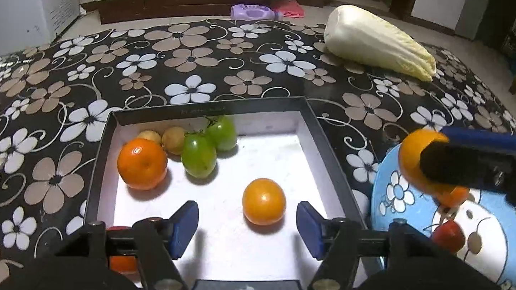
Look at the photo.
1. When the small red fruit seen at (447, 235) is spotted after the smaller orange seen at (264, 202) during a straight side-to-side glance across the photo, toward which side, right or left, is the glance moving?
Options: left | right
right
2. If you removed whichever of the smaller orange seen at (264, 202) or the napa cabbage is further left in the image, which would remain?
Options: the smaller orange | the napa cabbage
the napa cabbage
3. Starting from the centre of the picture, which direction leads toward the napa cabbage, left or right?
Options: left | right
right
4. If one sentence says the black-rimmed box seen at (100, 153) is not left of centre and another says the black-rimmed box seen at (100, 153) is not right of centre, which sentence is correct, the first or the second?
Options: the second | the first
the second
5. Starting at the camera, which would the arm touch after the longer straight move, the small red fruit seen at (447, 235) or the napa cabbage?
Options: the napa cabbage | the small red fruit
the napa cabbage
6. Consider two claims. First: the small red fruit seen at (447, 235) is farther from the lens than the napa cabbage. Second: the napa cabbage is farther from the lens than the small red fruit seen at (447, 235). Which one is correct, the first claim or the second claim?
Options: the second claim | the first claim
the second claim
